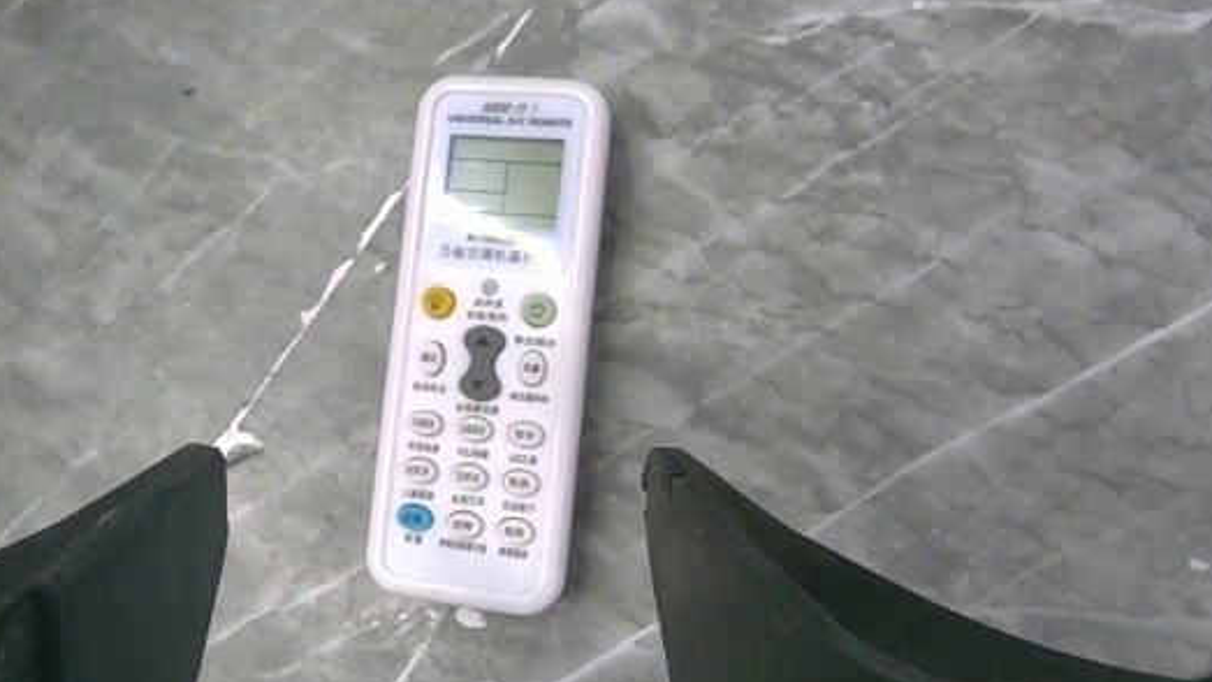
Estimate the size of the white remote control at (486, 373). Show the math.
True span ≈ 12.9 cm
Opposite edges: (462, 603), (519, 79)
Span in the image = √((519 - 462)² + (603 - 79)²) = 527 px
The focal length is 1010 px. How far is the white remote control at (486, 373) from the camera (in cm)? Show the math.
Depth = focal length × true span / span in the image = 1010 × 12.9 / 527 = 24.7 cm
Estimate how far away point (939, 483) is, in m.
0.242
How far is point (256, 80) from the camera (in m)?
0.292
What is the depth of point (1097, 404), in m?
0.236
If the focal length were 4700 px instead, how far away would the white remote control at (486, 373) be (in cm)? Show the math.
Depth = focal length × true span / span in the image = 4700 × 12.9 / 527 = 115.0 cm
